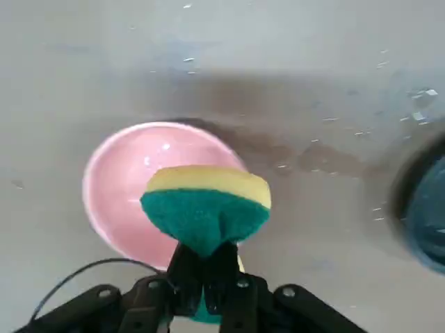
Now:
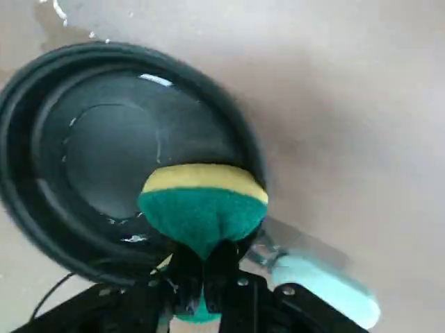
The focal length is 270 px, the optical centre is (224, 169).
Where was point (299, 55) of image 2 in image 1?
out of view
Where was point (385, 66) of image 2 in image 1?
out of view
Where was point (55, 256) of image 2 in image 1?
[434, 268]
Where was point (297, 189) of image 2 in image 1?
out of view
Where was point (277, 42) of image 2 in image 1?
out of view
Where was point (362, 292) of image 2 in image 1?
out of view
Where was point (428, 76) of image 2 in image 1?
out of view
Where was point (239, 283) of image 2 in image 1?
on the gripper
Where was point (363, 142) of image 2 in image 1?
out of view
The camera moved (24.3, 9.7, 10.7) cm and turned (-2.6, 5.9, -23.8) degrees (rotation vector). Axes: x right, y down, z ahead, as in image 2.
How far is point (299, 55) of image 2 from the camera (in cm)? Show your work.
In image 1: out of view, so can't triangulate
Estimated depth ≈ 14.4 cm
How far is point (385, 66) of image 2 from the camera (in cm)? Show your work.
In image 1: out of view, so can't triangulate
Estimated depth ≈ 14.3 cm
